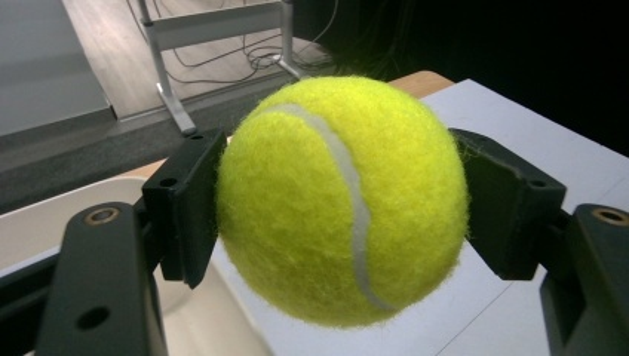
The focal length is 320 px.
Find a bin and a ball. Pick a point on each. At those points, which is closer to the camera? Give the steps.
Bin: at (46, 215), depth: about 19.4 cm
Ball: at (341, 200), depth: about 7.2 cm
Depths: 7.2 < 19.4
Answer: ball
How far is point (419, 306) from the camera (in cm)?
30.6
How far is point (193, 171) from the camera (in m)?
0.082
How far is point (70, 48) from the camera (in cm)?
139.7
